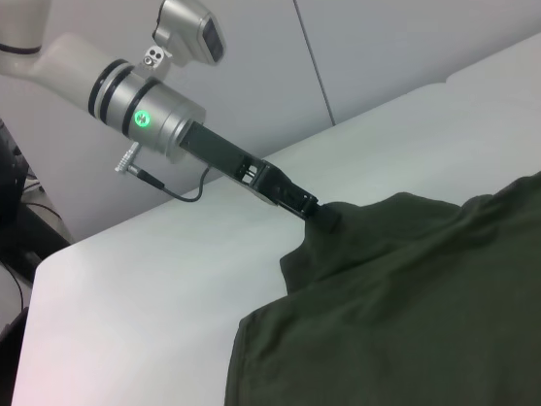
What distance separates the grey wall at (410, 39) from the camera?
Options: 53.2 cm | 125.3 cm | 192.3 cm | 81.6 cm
81.6 cm
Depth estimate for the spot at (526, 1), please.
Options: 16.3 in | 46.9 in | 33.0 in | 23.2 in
33.0 in
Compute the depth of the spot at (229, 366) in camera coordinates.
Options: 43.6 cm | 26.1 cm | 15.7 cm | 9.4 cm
43.6 cm
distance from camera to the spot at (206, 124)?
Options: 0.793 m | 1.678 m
0.793 m
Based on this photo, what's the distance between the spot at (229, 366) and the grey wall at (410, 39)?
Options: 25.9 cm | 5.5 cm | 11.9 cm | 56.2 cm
56.2 cm
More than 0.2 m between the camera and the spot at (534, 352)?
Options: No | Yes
Yes
